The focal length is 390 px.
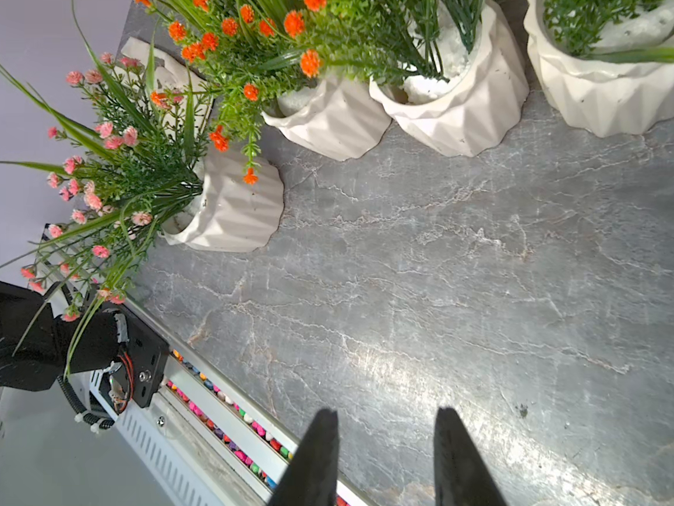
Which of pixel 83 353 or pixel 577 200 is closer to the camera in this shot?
pixel 577 200

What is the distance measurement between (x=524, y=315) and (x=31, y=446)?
2.335 feet

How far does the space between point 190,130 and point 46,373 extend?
12.02 inches

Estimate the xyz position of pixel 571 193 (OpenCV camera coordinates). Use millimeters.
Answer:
(148, -35, 230)

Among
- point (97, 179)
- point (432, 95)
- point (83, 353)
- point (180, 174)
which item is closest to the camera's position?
point (432, 95)

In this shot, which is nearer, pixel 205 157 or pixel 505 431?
pixel 505 431

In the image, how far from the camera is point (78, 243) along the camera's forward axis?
0.32 meters

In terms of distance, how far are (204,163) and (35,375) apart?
273mm

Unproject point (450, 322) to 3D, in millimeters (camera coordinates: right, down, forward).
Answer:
(81, 44, 274)

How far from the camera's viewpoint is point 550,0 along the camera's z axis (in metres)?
0.13

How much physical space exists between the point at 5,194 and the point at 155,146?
0.52 meters

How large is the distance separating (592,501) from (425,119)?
0.22 meters

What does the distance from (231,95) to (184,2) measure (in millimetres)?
55

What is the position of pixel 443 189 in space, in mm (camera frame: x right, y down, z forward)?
(80, -45, 283)

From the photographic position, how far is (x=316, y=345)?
1.135 feet

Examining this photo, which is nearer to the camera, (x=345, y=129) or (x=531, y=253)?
(x=531, y=253)

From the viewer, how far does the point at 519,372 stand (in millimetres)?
245

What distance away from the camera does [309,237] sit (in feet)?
1.18

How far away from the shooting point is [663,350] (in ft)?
0.66

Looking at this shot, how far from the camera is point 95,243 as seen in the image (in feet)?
1.01

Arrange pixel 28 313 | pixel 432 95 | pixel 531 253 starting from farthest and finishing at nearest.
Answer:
pixel 28 313
pixel 531 253
pixel 432 95

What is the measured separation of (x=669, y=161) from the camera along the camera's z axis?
20.0 centimetres

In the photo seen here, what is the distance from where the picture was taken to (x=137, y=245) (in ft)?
1.05
